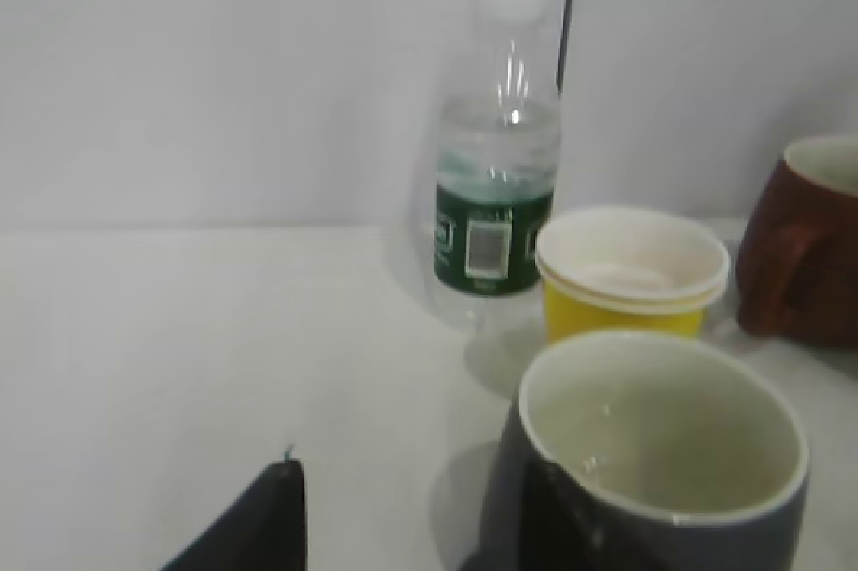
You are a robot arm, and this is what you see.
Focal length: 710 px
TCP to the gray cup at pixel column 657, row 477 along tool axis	0.087 m.
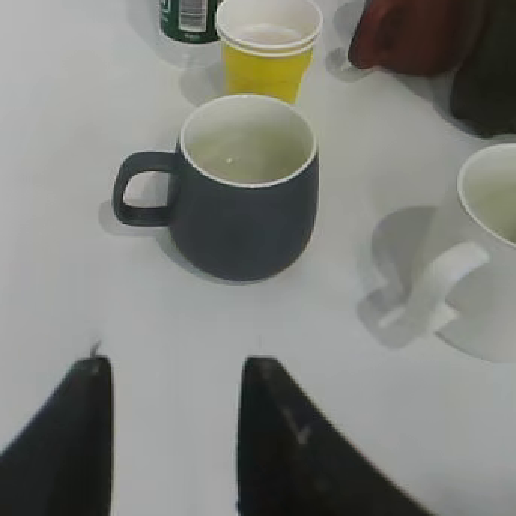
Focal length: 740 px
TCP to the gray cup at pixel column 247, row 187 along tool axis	0.265 m.
